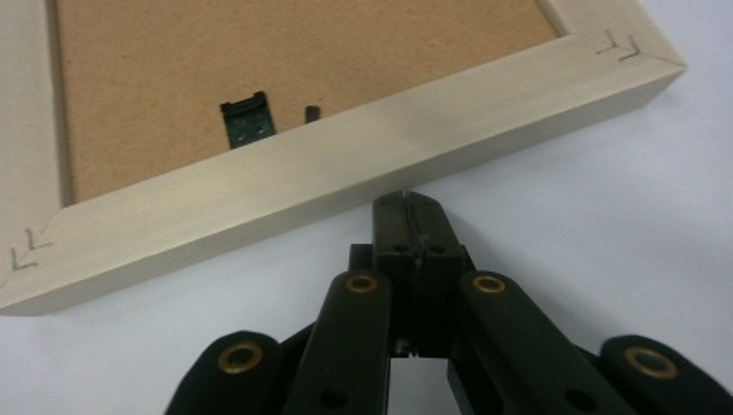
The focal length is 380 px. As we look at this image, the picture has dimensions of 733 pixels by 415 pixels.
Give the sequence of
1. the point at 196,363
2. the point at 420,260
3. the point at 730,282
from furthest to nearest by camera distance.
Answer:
1. the point at 730,282
2. the point at 420,260
3. the point at 196,363

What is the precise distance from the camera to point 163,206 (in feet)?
0.358

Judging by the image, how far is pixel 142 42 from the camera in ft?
0.476

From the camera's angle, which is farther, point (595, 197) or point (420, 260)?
point (595, 197)

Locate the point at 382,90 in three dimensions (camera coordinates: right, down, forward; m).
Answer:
(0.006, -0.040, 0.129)

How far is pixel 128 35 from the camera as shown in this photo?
14.7 cm

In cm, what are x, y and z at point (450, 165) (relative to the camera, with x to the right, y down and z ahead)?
(2.6, -1.3, 11.6)

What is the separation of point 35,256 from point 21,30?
0.319 ft

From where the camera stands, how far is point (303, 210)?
111mm

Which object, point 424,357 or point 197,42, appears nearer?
point 424,357

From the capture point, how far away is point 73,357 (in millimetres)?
112

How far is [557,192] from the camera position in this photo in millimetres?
115

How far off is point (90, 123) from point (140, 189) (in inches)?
1.77

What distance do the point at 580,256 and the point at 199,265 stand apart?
11.5cm

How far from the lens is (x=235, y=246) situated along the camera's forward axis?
0.116m

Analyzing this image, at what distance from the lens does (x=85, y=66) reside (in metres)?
0.143

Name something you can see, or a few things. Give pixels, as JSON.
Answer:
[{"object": "small black hanger clip", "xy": [246, 118]}]
